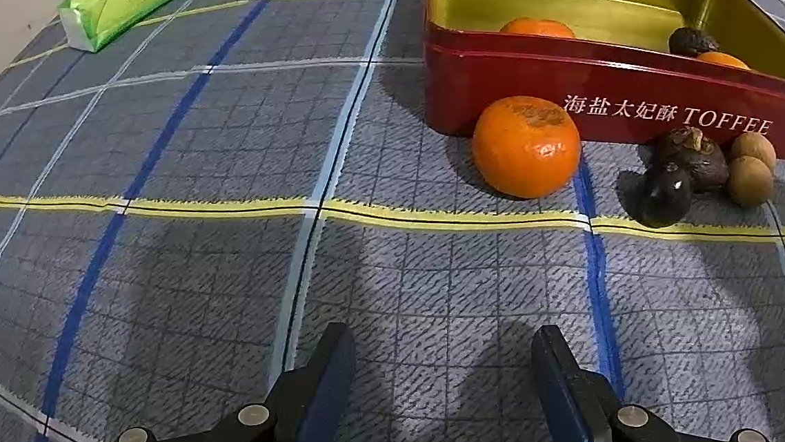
distance camera the mandarin at pixel (525, 146)
1. 35 cm
2. 54 cm
3. 23 cm
4. 15 cm
-> 4
Would the mandarin at pixel (525, 146) make it through a 5.4 cm-wide passage?
1. No
2. Yes
-> 2
Quick one: depth of the dark fruit at pixel (666, 190)?
1. 53 cm
2. 15 cm
3. 28 cm
-> 2
